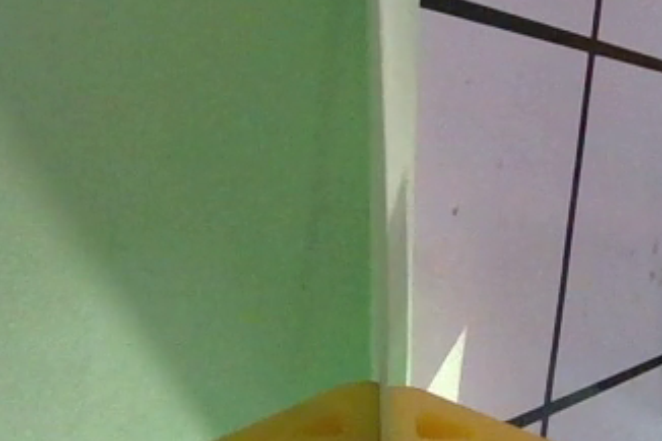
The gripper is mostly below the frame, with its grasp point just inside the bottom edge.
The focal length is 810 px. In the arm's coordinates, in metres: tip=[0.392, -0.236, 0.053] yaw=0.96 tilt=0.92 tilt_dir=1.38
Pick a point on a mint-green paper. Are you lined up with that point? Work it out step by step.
Mint-green paper: pixel (124, 31)
Going straight down, the gripper lands at: (157, 336)
Offset right in the picture ≈ -0.005 m
Offset up in the picture ≈ 0.045 m
Picture right, in the arm's axes = (cos(yaw), sin(yaw)) = (cos(0.96), sin(0.96)) = (0.574, 0.819)
Picture up, in the arm's axes = (-sin(yaw), cos(yaw)) = (-0.819, 0.574)
Move = offset right * picture right + offset up * picture up = -0.005 * (0.574, 0.819) + 0.045 * (-0.819, 0.574) = (-0.040, 0.022) m
New position = tip + move = (0.392, -0.236) + (-0.040, 0.022) = (0.352, -0.214) m
Length of the move = sqrt((-0.040)^2 + 0.022^2) = 0.046 m
Lined up (within 0.02 m)? 0.046 >= 0.02, so no
